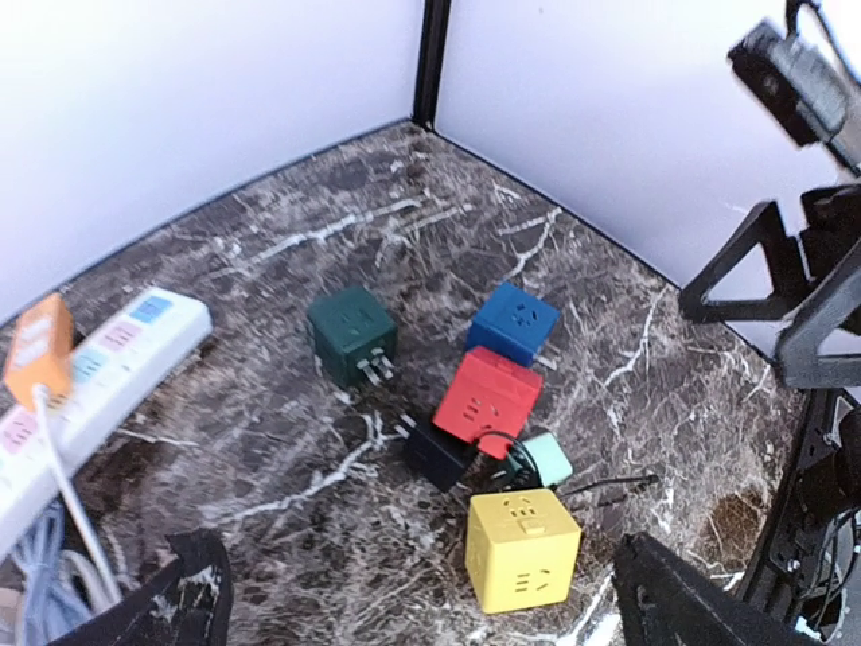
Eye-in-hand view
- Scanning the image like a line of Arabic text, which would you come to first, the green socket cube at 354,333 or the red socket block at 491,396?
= the red socket block
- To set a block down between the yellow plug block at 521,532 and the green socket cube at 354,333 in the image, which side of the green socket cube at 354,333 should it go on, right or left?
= right
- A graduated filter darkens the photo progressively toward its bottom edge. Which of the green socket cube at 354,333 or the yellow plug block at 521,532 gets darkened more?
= the yellow plug block
